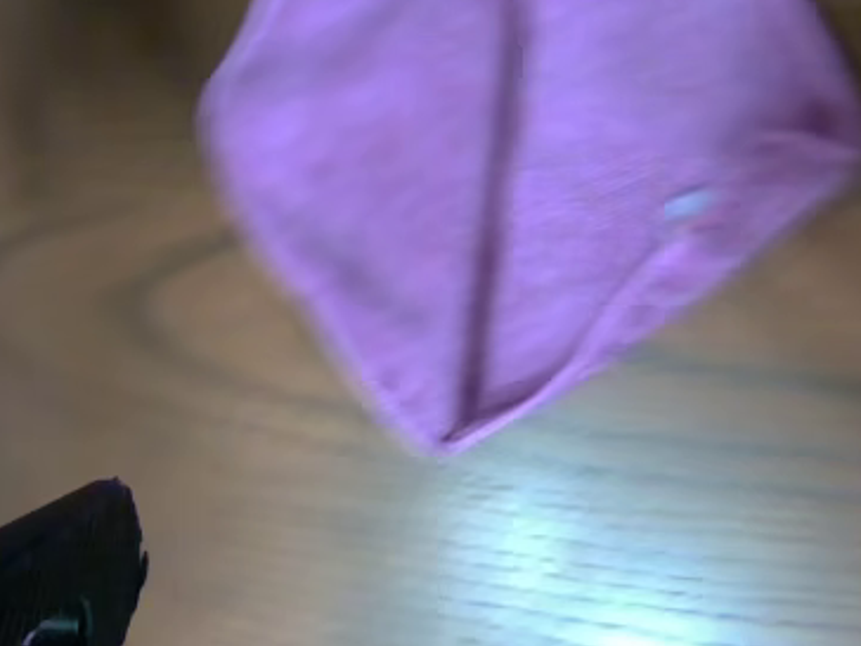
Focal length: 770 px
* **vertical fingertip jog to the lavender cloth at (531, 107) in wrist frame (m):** 0.02 up
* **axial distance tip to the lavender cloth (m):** 0.17
